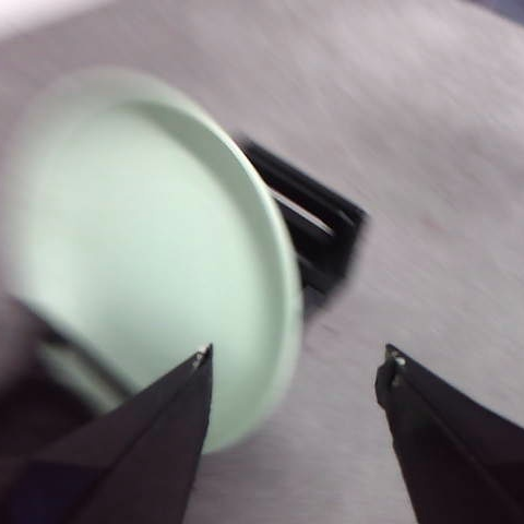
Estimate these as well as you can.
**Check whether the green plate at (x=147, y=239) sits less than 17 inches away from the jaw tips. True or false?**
true

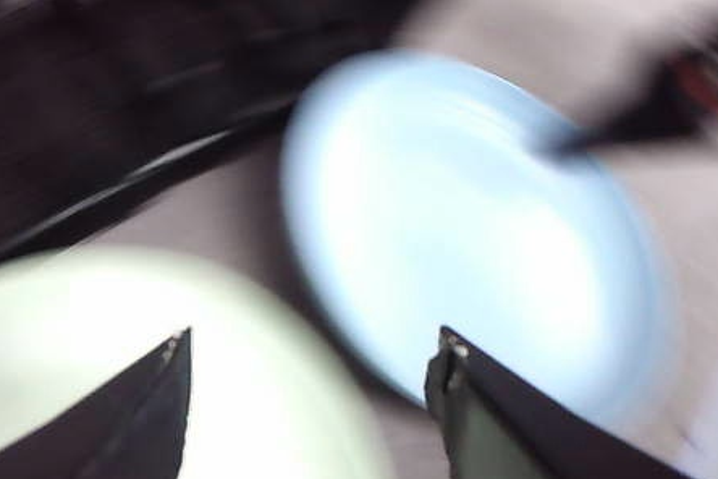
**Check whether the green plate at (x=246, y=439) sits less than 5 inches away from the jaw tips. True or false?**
false

